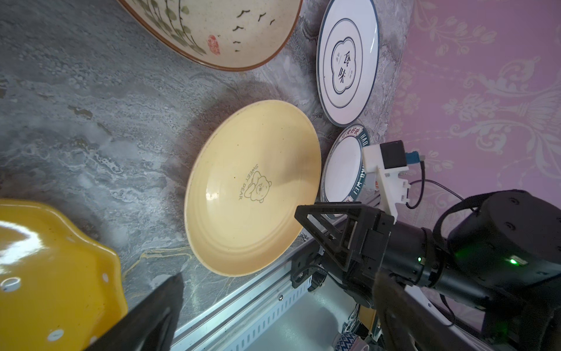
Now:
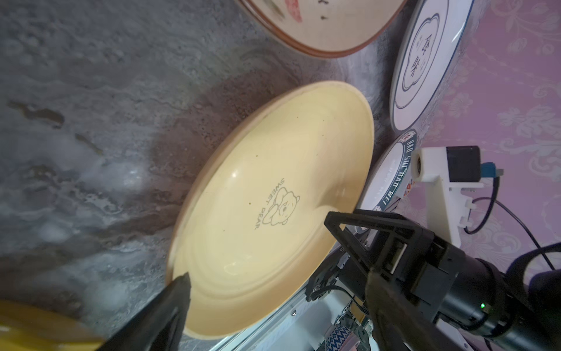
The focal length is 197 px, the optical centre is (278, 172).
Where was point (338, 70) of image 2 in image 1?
[268, 82]
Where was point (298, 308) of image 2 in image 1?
[285, 294]
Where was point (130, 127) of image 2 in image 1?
[125, 119]
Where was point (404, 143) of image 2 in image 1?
[357, 137]
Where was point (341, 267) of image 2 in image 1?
[322, 253]
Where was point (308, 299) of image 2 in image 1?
[294, 285]
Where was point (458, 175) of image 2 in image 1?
moved
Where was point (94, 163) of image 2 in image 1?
[107, 140]
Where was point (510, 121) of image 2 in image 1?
[452, 110]
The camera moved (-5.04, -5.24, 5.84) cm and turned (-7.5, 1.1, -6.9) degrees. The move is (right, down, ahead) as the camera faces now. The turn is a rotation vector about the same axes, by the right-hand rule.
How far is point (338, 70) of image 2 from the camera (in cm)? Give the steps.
In image 1: (268, 82)
Lens distortion: small, but non-square pixels can throw off triangulation
Depth by eye ≈ 15.5 cm
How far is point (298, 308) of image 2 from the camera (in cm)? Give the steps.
In image 1: (285, 294)
Lens distortion: small, but non-square pixels can throw off triangulation
Depth by eye ≈ 33.6 cm
